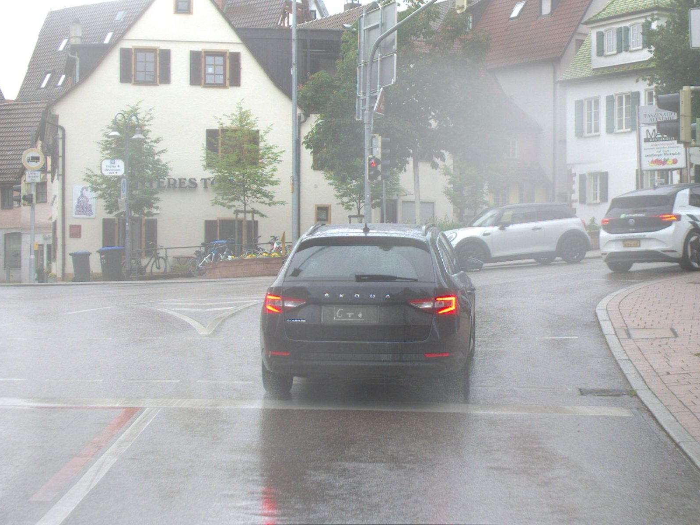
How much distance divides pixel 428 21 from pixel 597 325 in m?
23.0

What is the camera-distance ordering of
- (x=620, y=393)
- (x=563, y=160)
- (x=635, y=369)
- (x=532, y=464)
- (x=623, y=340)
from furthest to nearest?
(x=563, y=160)
(x=623, y=340)
(x=635, y=369)
(x=620, y=393)
(x=532, y=464)

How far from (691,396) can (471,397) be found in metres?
2.24

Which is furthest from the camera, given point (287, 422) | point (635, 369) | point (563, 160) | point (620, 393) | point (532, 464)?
point (563, 160)

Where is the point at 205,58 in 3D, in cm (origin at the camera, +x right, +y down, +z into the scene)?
(-525, -738, 5462)

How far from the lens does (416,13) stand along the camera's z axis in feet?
134

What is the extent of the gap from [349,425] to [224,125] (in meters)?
43.9

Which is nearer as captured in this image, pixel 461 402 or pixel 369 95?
pixel 461 402

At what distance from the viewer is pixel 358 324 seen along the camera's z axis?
38.2 feet

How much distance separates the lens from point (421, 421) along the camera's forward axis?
11.6 metres

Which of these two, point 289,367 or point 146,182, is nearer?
point 289,367

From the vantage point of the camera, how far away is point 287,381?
38.6ft

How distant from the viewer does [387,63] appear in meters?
36.1

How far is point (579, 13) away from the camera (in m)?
77.1

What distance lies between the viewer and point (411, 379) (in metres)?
11.7

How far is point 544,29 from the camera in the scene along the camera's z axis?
7889 centimetres

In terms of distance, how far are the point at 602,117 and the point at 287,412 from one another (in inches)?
2236

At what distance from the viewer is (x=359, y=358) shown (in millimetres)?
11641

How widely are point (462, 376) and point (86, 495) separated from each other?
4.10 meters

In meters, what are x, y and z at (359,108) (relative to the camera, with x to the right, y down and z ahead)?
(0.26, -4.14, 40.56)

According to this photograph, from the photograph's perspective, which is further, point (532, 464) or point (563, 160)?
point (563, 160)

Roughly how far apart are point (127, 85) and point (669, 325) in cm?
3829

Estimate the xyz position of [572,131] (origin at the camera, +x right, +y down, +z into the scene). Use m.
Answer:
(11.24, -6.55, 75.57)
